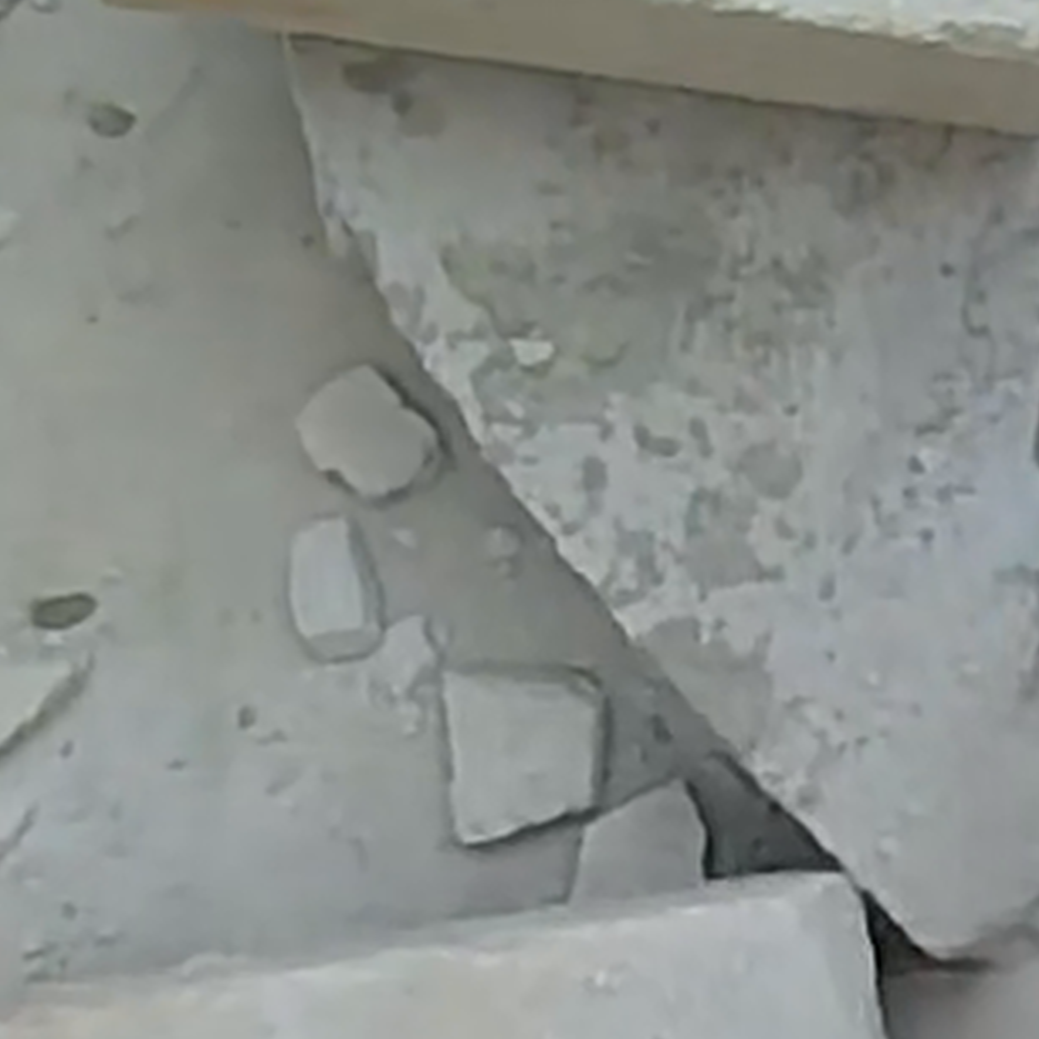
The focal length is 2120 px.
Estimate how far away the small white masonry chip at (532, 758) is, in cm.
49.0
